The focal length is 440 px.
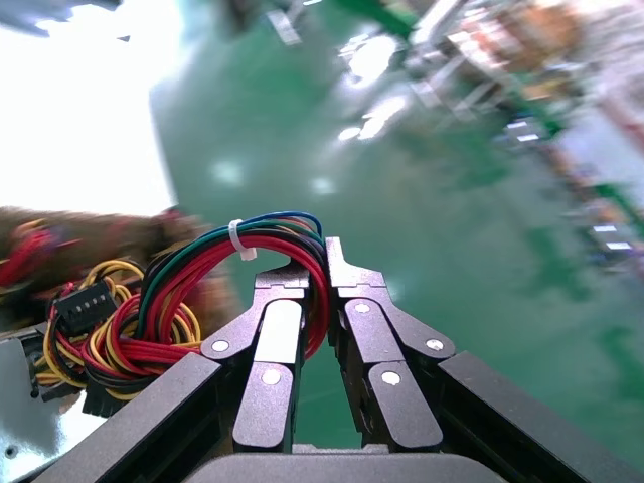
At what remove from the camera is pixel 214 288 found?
400 mm

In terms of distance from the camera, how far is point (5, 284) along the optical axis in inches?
12.56

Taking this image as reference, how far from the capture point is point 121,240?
39.4cm

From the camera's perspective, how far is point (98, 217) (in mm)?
370

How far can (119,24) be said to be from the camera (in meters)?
1.429

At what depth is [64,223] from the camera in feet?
1.153

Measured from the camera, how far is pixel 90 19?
4.464 ft
